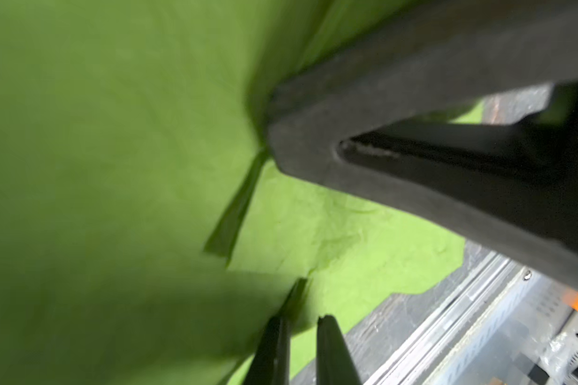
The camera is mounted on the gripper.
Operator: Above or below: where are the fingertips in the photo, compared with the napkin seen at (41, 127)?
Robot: Below
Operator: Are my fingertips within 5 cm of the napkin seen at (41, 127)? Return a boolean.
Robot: False
